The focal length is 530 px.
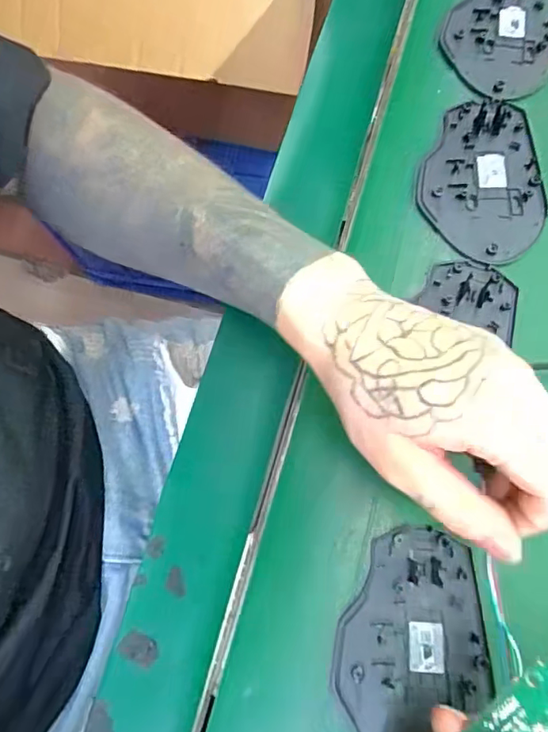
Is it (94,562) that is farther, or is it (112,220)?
(94,562)

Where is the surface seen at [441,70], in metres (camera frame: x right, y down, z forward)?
(0.113, -0.199, 0.348)

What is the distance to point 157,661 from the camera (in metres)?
0.27

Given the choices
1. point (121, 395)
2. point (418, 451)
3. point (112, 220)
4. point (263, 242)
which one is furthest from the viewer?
point (121, 395)

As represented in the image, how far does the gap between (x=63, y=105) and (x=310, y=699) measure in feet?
1.04

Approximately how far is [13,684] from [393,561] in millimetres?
236

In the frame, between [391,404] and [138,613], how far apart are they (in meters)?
0.17

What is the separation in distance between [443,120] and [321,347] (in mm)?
204

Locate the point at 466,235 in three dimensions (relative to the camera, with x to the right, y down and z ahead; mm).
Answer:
(115, -78, 314)

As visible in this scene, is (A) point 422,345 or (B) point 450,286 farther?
(B) point 450,286

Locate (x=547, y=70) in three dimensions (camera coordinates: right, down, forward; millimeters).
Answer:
(181, -195, 340)

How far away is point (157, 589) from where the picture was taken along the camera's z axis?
281 mm

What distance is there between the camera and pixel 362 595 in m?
0.27

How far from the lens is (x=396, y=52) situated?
0.35 meters

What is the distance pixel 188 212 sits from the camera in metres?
0.26

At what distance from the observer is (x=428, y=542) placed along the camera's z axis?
0.895 ft

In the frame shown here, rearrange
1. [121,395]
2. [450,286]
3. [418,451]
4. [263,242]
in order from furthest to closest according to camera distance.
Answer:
[121,395] → [450,286] → [263,242] → [418,451]

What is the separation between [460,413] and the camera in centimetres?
20.3

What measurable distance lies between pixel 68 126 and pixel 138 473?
248mm

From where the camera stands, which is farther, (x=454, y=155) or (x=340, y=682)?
(x=454, y=155)

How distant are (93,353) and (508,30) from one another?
39.1 centimetres

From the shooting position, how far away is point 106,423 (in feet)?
1.36

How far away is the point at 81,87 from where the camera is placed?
0.27 metres
